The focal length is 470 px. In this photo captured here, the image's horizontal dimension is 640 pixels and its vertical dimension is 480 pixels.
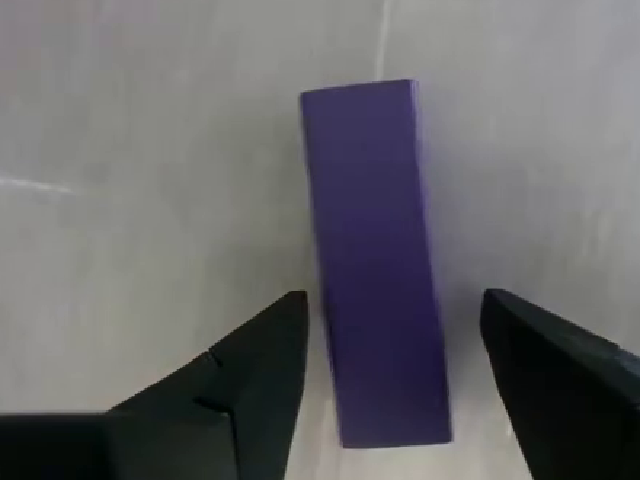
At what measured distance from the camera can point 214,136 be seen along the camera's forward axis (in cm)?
11.4

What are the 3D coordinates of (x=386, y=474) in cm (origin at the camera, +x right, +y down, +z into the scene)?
(1.6, 5.7, 11.3)

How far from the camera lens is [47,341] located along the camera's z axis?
0.123 metres

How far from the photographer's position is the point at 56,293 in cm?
12.2

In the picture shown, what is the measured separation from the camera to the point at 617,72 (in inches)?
3.77

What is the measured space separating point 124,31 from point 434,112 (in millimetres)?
77

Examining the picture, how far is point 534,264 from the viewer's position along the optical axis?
0.336 ft

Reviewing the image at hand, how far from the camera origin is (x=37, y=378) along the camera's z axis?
0.410 feet

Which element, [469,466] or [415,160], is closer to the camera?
[415,160]

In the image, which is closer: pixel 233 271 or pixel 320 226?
pixel 320 226

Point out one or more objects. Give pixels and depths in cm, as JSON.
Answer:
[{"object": "purple bar", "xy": [374, 253], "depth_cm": 9.2}]

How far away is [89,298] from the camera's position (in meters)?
0.120

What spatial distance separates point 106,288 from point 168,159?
0.114 ft

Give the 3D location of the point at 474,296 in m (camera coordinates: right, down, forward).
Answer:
(0.036, 0.013, 0.106)

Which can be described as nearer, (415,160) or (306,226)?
(415,160)

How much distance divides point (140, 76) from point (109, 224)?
37mm

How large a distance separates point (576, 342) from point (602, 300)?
33mm

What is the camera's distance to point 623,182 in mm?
97
